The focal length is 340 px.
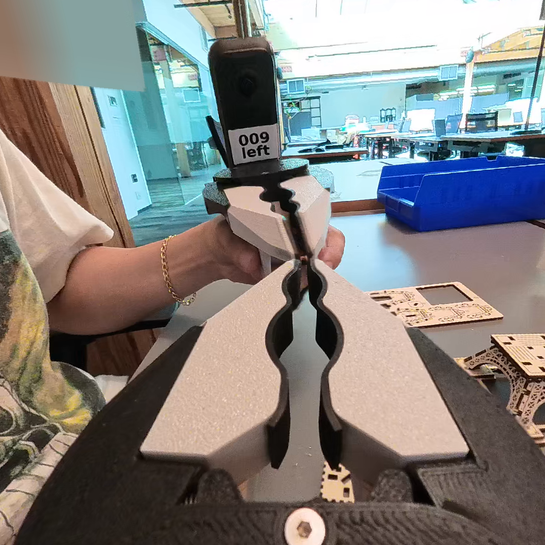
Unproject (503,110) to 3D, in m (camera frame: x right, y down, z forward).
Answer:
(3.230, -2.198, 4.577)

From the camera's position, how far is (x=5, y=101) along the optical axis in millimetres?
761

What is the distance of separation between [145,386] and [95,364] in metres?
0.993

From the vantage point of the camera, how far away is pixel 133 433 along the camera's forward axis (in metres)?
0.068

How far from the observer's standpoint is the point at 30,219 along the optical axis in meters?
0.348

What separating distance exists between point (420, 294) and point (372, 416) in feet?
1.138

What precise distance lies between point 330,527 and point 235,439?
2.4 cm

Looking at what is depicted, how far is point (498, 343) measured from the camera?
0.223m

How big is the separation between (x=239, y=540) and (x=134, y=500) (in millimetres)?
21

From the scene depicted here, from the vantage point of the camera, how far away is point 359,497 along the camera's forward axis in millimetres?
175

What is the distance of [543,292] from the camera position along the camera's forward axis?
0.353 metres

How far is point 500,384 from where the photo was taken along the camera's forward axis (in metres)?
0.235

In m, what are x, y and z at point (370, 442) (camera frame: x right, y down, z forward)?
(0.019, 0.033, 0.062)

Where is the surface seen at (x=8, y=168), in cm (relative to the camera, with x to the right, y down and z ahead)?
(-23.2, -9.0, 34.0)

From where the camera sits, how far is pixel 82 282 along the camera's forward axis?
372mm

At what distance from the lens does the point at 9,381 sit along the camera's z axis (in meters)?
0.276
